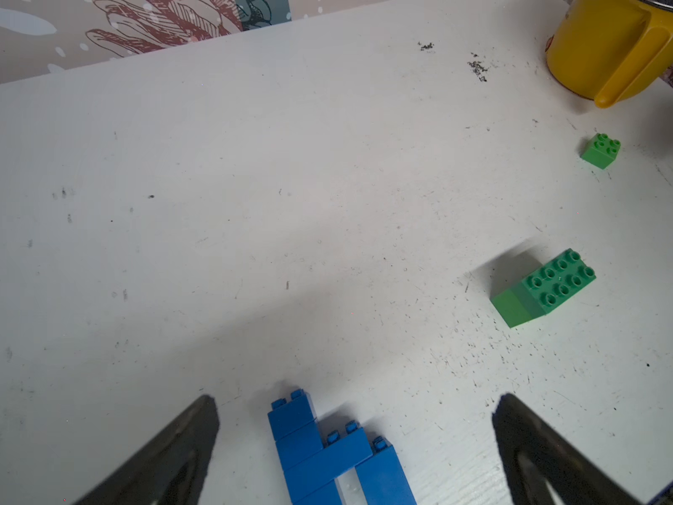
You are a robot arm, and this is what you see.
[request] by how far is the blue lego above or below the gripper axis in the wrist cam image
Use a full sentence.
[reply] In the gripper's own frame, the blue lego's up/down displacement from the approach line is 134 millimeters down.
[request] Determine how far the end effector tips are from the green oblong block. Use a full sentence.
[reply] The distance separating the green oblong block from the fingertips is 222 millimeters.
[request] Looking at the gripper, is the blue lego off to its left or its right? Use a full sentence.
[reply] To grasp the blue lego, the jaws have to slide left.
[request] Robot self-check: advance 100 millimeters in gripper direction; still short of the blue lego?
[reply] Nope.
